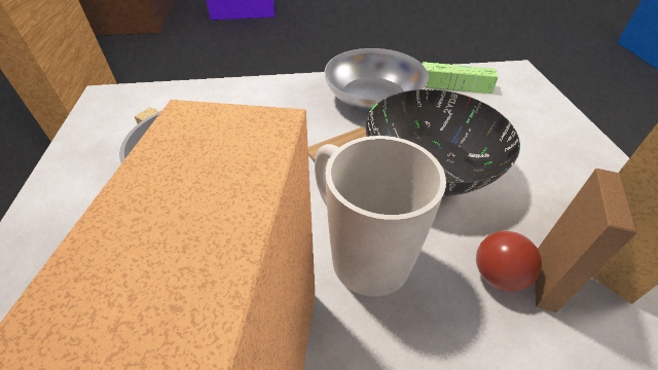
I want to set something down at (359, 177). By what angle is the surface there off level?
87°.
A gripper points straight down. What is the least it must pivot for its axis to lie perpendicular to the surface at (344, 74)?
44°.
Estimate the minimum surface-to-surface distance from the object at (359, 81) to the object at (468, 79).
1.0 centimetres.
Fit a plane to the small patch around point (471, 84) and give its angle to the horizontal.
90°.
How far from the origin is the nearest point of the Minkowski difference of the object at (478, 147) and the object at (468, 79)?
8.9 centimetres.
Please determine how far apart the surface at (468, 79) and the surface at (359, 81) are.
13.4 centimetres.
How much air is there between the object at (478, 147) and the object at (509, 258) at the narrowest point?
3.9 centimetres.
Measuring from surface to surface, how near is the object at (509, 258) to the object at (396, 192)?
4.3 centimetres.
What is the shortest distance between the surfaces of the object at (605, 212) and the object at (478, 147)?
5.1 centimetres.
